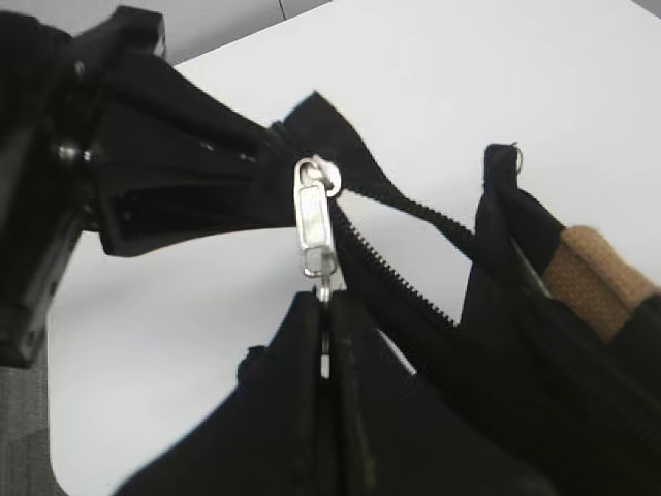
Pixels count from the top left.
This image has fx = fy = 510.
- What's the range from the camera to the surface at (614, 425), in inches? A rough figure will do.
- 4 inches
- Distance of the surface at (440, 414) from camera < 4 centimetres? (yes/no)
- no
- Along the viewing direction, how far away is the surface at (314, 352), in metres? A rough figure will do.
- 0.09 metres
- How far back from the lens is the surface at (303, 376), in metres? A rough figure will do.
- 0.08 metres
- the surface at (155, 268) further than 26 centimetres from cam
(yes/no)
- yes
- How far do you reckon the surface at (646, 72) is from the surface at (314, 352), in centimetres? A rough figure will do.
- 39 centimetres
